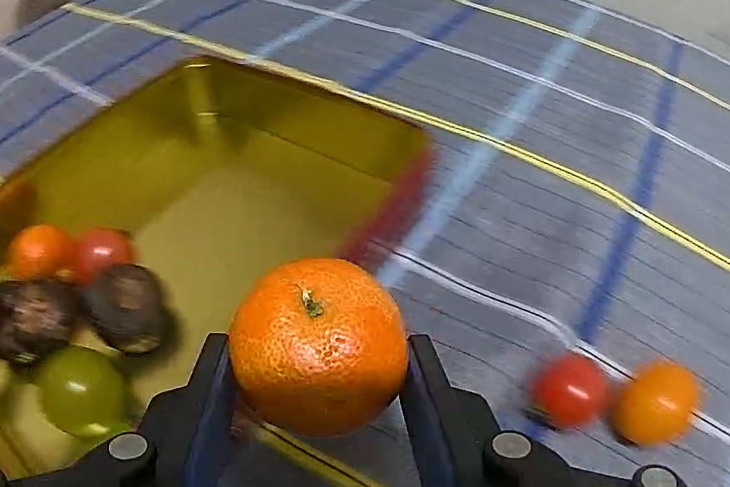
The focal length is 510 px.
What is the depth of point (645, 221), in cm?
25.5
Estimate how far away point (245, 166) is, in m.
0.305
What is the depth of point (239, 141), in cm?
32.2
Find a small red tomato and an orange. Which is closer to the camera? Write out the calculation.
Small red tomato: pixel (570, 390), depth: about 16.8 cm
Orange: pixel (317, 349), depth: about 9.6 cm
Compare the depths: 9.6 < 16.8
Answer: orange
